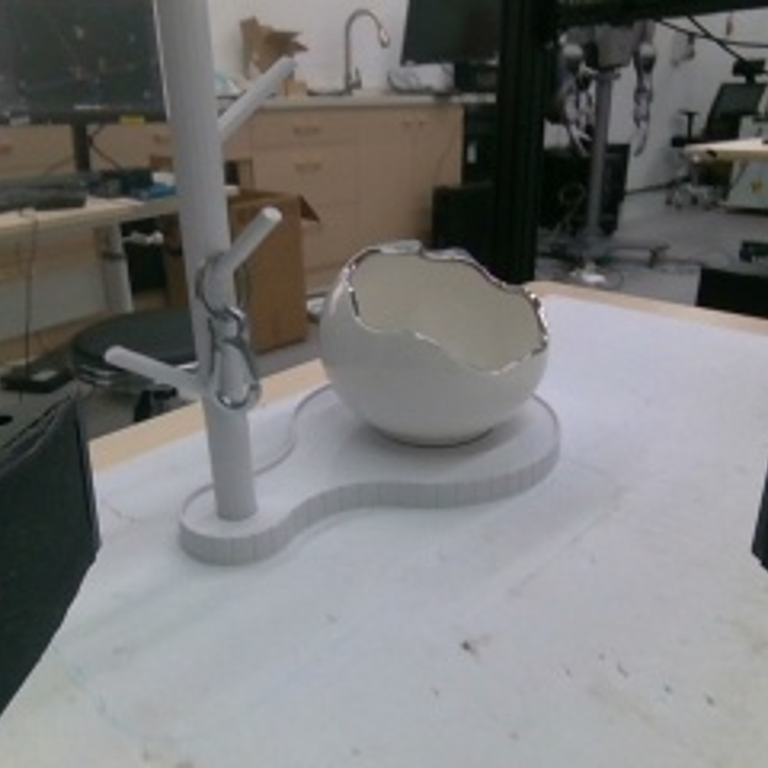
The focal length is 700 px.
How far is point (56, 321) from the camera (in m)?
1.764
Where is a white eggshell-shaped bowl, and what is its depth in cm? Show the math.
Location: (452, 392)
Endpoints: (329, 291), (525, 400)
Apparent span = sqrt((525 - 329)^2 + (400 - 291)^2) = 224 px
Actual span ≈ 12.6 cm
Distance = focal length * actual span / apparent span = 700 * 12.6 / 224 = 39.4 cm
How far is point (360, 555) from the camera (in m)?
0.339
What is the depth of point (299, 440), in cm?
42.1
